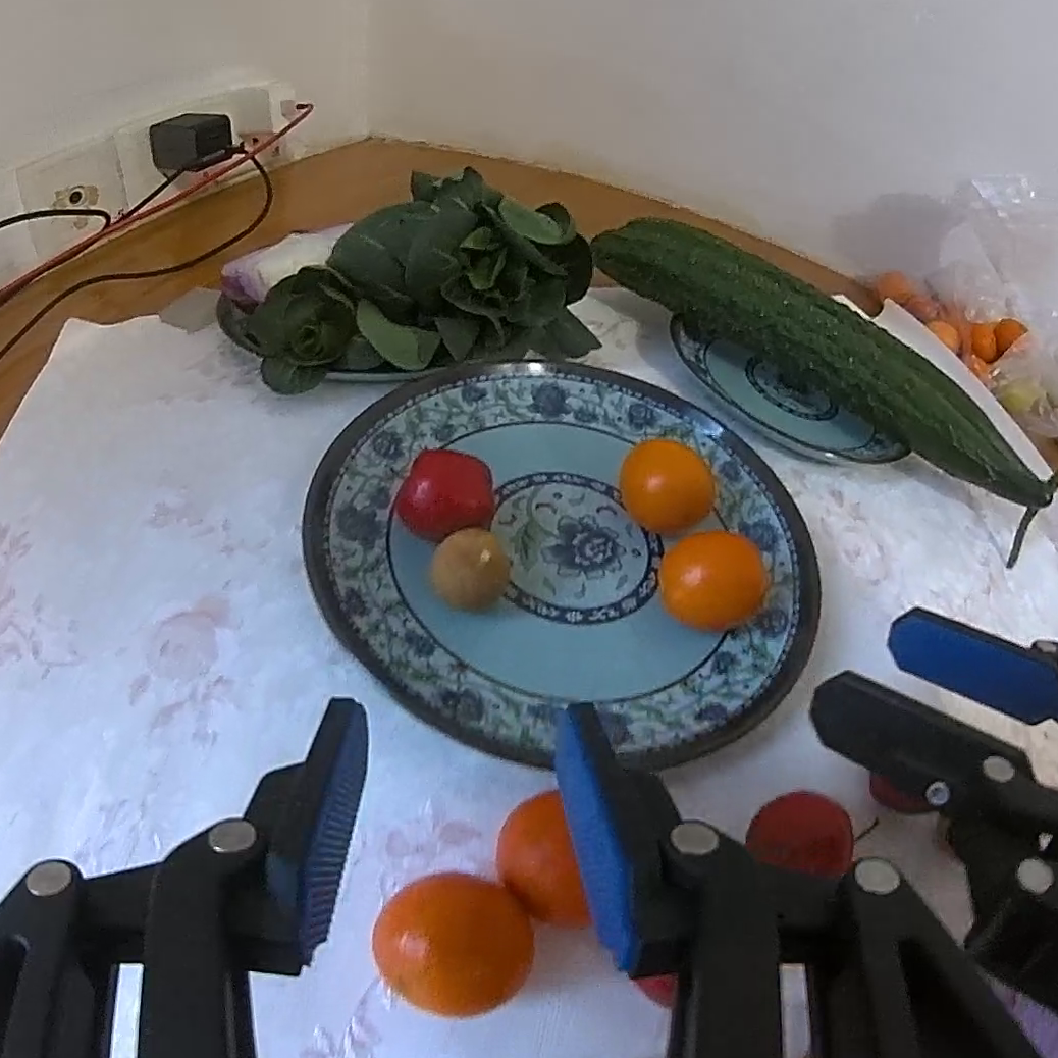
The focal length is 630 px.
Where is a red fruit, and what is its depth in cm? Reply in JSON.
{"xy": [444, 494], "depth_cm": 18.9}
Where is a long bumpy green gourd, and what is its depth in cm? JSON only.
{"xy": [728, 293], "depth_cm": 26.8}
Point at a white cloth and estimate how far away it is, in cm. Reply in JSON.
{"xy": [122, 646], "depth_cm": 18.1}
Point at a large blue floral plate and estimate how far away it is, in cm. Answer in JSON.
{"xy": [581, 624], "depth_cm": 19.2}
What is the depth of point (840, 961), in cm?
5.5
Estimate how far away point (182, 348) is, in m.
0.290
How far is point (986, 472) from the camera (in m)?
0.215
